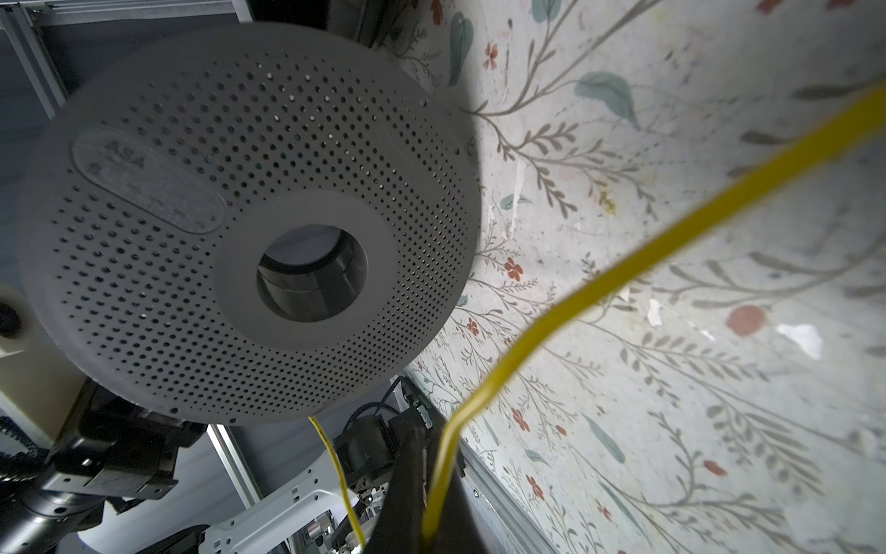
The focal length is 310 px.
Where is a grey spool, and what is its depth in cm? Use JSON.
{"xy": [250, 131], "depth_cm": 12.1}
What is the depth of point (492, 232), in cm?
18.9
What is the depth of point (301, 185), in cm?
13.6
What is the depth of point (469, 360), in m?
0.29
